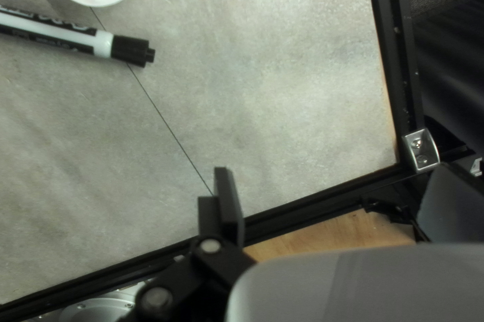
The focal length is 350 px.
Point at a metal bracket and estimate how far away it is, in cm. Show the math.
Location: (423, 159)
Edges: (414, 131), (428, 170)
Apparent span = √((428 − 414)² + (170 − 131)²) = 41 px
Actual span ≈ 3.3 cm
Depth = focal length × actual span / apparent span = 350 × 3.3 / 41 = 28.2 cm
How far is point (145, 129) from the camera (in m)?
0.268
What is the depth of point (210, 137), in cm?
27.6
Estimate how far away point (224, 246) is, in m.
0.106
